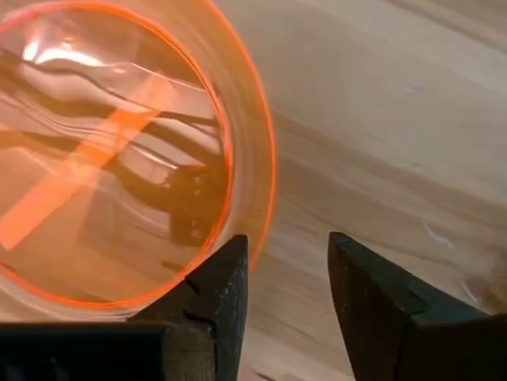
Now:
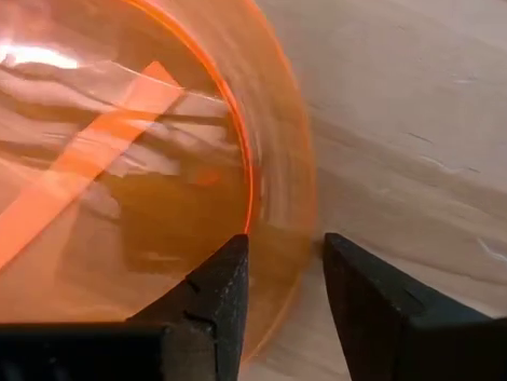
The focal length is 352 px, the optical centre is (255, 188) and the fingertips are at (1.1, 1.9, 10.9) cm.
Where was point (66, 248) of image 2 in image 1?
[82, 219]
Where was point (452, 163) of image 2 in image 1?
[397, 158]
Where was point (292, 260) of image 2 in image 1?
[258, 230]
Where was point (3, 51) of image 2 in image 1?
[43, 59]
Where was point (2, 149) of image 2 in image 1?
[36, 140]
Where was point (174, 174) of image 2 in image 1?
[168, 163]
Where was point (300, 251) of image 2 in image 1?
[263, 223]
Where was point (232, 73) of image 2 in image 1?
[217, 81]
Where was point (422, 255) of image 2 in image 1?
[376, 236]
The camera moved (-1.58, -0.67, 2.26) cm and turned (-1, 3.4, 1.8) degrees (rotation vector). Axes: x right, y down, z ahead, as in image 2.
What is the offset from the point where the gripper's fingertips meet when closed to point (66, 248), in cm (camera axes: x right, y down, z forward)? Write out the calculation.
Match in image 1: (82, 219)
Lens distortion: small
Corrected for the turn = (82, 219) rotated by (1, -3.4, -1.8) degrees = (57, 220)
Parallax in y = 220 − 248 = -28 px
Pixels from centre = 220 − 188 = 32 px
Depth = (focal length × move down − pixels from centre × move ahead) ÷ parallax = (352 × (-0.67) − 32 × 2.26) ÷ (-28) = (-235.84 − 72.32) ÷ (-28) = -308.16 ÷ (-28) = 11.0 cm
Right of the camera = (x − centre x) × depth ÷ focal length = (66 − 255) × 11.0 ÷ 352 = -5.9 cm
Down from the camera = (y − centre y) × depth ÷ focal length = (248 − 188) × 11.0 ÷ 352 = 1.9 cm
From the fingertips = (right, down, depth) − fingertips = (-5.9, 1.9, 11.0) − (1.1, 1.9, 10.9) = (-7.0, 0.0, 0.1) cm
Would closing now pinch that exact spot? no
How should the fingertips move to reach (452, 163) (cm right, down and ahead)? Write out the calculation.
Match in image 1: (397, 158)
Lens distortion: small
Corrected for the turn = (397, 158) rotated by (1, -3.4, -1.8) degrees = (372, 148)
Parallax in x = 372 − 452 = -80 px
Pixels from centre = 372 − 255 = 117 px
Depth = (focal length × move right − pixels from centre × move ahead) ÷ parallax = (352 × (-1.58) − 117 × 2.26) ÷ (-80) = (-556.16 − 264.42) ÷ (-80) = -820.58 ÷ (-80) = 10.3 cm
Right of the camera = (x − centre x) × depth ÷ focal length = (452 − 255) × 10.3 ÷ 352 = 5.8 cm
Down from the camera = (y − centre y) × depth ÷ focal length = (163 − 188) × 10.3 ÷ 352 = -0.7 cm
From the fingertips = (right, down, depth) − fingertips = (5.8, -0.7, 10.3) − (1.1, 1.9, 10.9) = (4.7, -2.6, -0.6) cm
Would closing now pinch that exact spot? no
